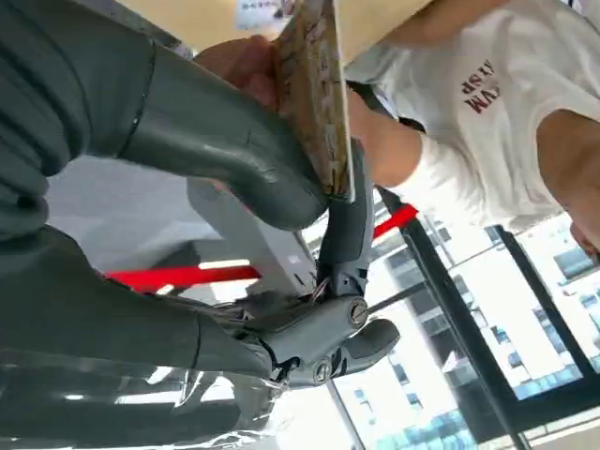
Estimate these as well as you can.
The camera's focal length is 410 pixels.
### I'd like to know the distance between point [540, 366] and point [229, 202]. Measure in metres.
roughly 2.667 metres

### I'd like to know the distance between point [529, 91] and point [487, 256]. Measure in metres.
roughly 2.724 metres

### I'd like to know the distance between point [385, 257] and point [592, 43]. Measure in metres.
roughly 2.976 metres

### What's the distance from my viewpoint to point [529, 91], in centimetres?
roughly 57.9 centimetres

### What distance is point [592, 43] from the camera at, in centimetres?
roughly 53.0 centimetres

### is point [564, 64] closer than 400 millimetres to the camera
no

